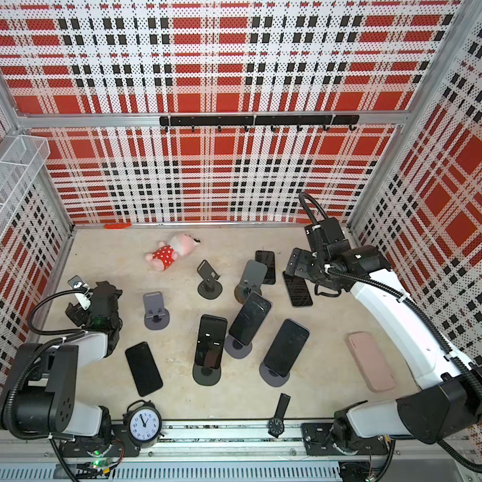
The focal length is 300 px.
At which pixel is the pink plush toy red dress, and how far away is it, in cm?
(182, 245), 108.1 cm
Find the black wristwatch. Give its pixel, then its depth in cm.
(275, 427), 76.5 cm
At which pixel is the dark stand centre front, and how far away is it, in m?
(203, 375), 0.854 m
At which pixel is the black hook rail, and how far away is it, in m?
(219, 121), 0.901 m
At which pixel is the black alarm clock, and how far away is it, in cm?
(142, 419), 75.3 cm
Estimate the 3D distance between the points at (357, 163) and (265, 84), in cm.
45.7
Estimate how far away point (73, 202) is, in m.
1.183
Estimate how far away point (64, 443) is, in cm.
74.6
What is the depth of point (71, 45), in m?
0.773
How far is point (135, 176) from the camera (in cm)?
110.6
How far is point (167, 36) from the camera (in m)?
0.761
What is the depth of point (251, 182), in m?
1.148
